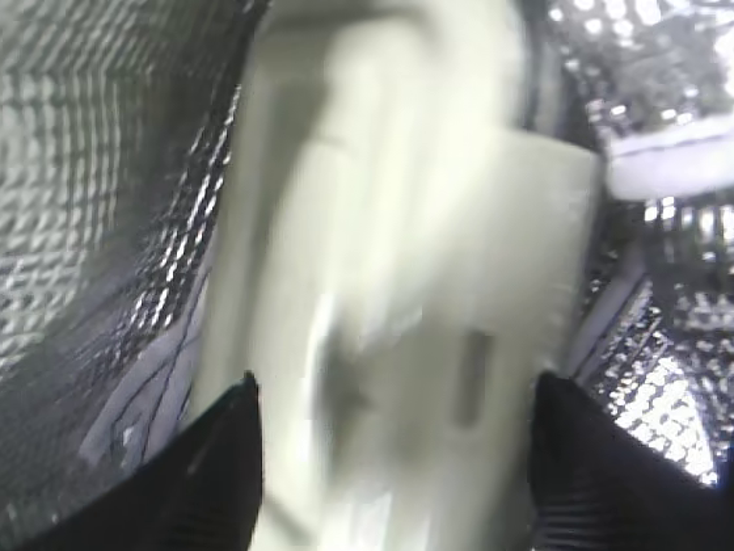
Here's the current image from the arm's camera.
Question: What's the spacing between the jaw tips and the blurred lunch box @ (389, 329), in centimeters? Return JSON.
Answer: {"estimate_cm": 1.9}

